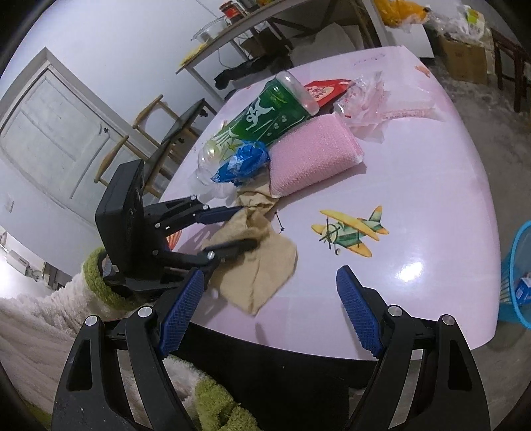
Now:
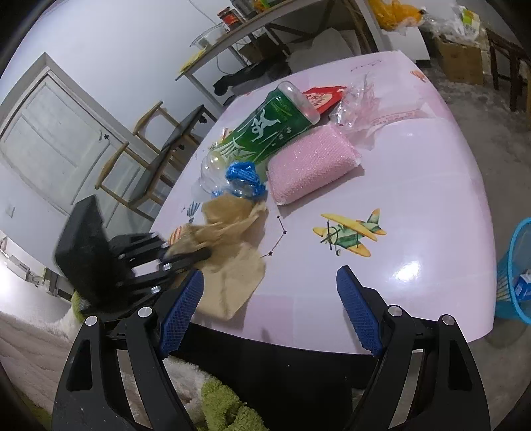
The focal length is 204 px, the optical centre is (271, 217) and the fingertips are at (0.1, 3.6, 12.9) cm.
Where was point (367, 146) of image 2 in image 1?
[371, 139]
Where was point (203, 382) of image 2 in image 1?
[197, 380]
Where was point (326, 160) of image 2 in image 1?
[326, 155]
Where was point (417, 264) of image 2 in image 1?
[420, 265]
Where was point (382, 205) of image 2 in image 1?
[384, 202]
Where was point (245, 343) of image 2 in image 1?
[241, 345]
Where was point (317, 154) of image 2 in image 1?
[316, 147]
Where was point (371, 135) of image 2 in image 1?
[376, 130]
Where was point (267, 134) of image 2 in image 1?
[262, 122]
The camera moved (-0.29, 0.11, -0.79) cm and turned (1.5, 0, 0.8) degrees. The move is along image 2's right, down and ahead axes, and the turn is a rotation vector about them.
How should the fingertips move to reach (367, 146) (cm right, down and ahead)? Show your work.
In image 1: (371, 139)
Lens distortion: too large to triangulate
Depth ≈ 19.9 cm
Right of the camera ≈ 10.7 cm
Down from the camera ≈ -7.9 cm
From the fingertips = (right, down, depth) - fingertips = (10.7, -7.9, 19.9) - (0.1, 3.6, 12.9) = (10.6, -11.5, 7.0) cm
Is that point where the fingertips would close? no
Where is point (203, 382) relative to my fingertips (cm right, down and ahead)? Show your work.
In image 1: (197, 380)
Lens distortion: too large to triangulate
Depth ≈ 17.7 cm
Right of the camera ≈ -8.2 cm
Down from the camera ≈ 20.0 cm
From the fingertips = (right, down, depth) - fingertips = (-8.2, 20.0, 17.7) - (0.1, 3.6, 12.9) = (-8.3, 16.4, 4.8) cm
Is that point where the fingertips would close? no
